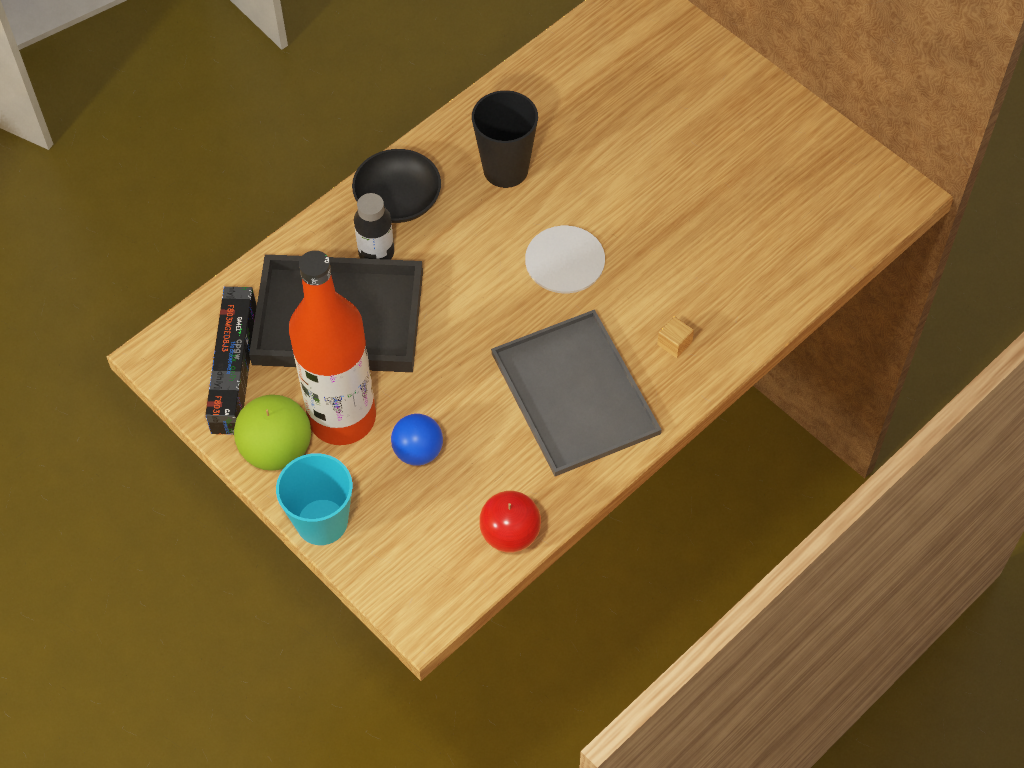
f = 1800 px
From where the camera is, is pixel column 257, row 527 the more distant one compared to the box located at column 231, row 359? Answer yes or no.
Yes.

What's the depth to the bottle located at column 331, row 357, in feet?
6.0 feet.

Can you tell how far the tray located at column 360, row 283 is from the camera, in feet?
6.9 feet.

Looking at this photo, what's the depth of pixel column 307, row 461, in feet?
6.2 feet.

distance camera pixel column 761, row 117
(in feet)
7.3 feet.

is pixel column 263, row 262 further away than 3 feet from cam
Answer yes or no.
Yes.

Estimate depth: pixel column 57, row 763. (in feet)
8.4 feet.

